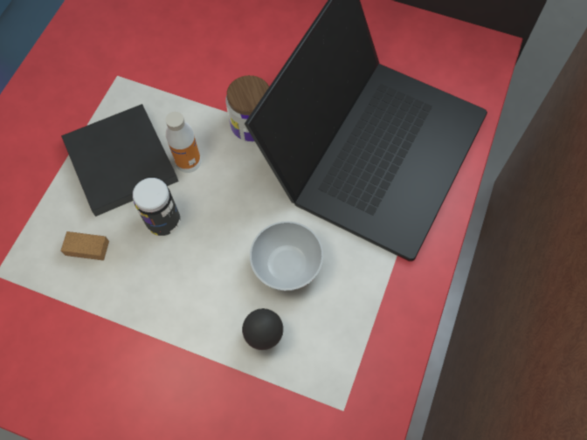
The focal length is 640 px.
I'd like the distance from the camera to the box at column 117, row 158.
The estimated depth of the box at column 117, row 158 from the camera is 116.9 cm.
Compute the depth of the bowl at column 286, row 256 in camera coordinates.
The distance between the lens and the bowl at column 286, row 256 is 111.1 cm.
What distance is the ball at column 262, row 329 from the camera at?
The scene depth at the ball at column 262, row 329 is 99.5 cm.
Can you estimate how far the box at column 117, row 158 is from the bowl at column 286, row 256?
The direct distance between the bowl at column 286, row 256 and the box at column 117, row 158 works out to 35.9 cm.
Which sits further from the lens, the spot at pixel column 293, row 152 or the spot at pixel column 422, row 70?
Comparing the spot at pixel column 422, row 70 with the spot at pixel column 293, row 152, the object at greater depth is the spot at pixel column 422, row 70.
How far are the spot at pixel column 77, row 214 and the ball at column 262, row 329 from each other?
Going straight from the spot at pixel column 77, row 214 to the ball at column 262, row 329 covers 41.4 cm.
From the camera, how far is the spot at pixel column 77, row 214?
Judging by eye, the spot at pixel column 77, row 214 is 115.2 cm from the camera.
